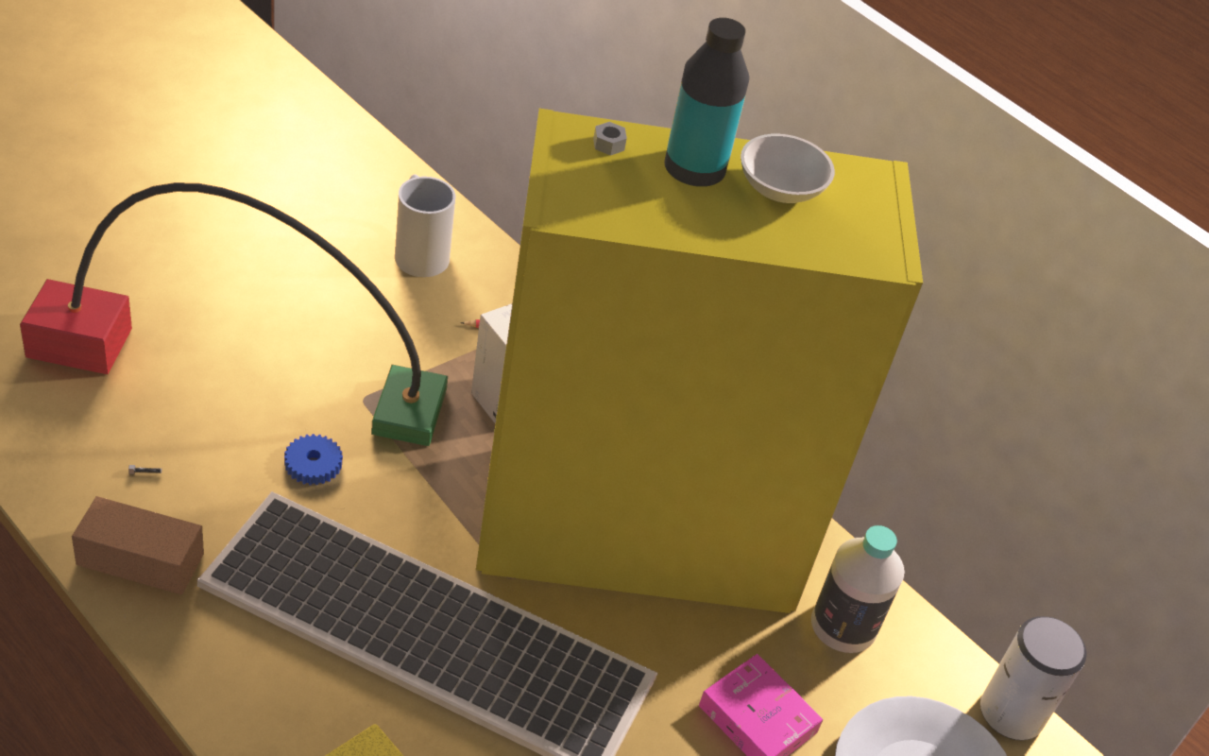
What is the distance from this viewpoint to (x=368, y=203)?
6.474 feet

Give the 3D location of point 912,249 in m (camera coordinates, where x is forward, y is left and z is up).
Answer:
(1.332, -0.257, 0.108)

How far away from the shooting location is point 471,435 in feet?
5.690

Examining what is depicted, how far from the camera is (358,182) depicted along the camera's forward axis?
78.65 inches

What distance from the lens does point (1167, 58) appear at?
4064mm

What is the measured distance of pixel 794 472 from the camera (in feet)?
4.837

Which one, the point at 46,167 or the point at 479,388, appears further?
the point at 46,167

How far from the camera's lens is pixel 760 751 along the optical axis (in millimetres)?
1483

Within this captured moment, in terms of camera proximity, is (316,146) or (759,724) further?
(316,146)

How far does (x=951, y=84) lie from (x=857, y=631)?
64.1cm

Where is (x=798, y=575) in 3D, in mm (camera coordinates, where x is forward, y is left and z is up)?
(1583, -192, -195)

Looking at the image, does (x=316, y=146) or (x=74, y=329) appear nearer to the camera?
(x=74, y=329)

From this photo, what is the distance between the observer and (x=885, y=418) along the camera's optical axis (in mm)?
2123

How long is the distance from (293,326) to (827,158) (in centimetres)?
71.6

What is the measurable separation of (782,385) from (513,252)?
0.637m

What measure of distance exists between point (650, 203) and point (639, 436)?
9.17 inches

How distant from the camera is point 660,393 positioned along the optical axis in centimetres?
140.8
